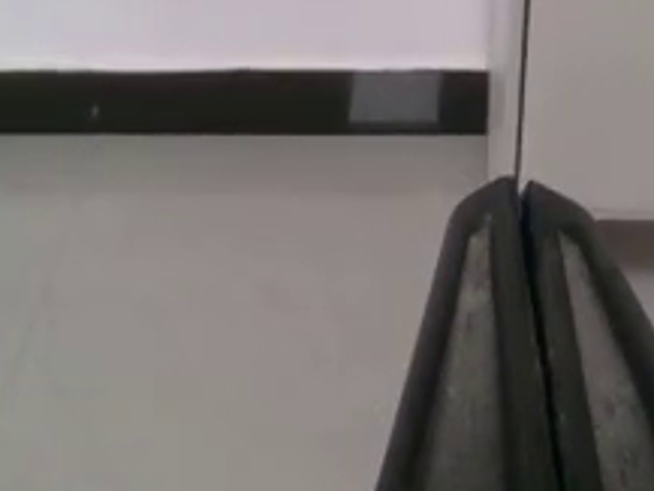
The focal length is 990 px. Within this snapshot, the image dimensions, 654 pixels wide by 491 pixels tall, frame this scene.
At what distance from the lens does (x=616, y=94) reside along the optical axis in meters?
0.63

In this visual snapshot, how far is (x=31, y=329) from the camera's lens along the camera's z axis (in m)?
0.86

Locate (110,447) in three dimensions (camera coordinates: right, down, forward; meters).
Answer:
(-0.163, 0.154, 0.765)

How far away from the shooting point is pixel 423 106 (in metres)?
0.98

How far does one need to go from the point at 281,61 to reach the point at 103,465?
0.42 metres

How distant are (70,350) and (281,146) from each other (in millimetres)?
298

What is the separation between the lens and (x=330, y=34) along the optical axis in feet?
3.08

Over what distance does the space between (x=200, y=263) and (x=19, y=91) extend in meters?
0.27

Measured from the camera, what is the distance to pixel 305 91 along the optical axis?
97.9 cm

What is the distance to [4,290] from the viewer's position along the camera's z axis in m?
0.89

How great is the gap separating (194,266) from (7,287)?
0.16 metres

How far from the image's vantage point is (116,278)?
89.1 cm

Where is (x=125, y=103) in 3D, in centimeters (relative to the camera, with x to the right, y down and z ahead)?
(-19.8, -13.9, 100.3)

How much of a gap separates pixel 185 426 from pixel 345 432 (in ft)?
0.41

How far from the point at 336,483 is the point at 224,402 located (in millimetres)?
117

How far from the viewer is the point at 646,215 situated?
2.280ft

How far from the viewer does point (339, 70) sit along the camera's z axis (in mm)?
961

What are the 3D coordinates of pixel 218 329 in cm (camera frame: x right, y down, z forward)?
(-9.0, 7.2, 84.0)
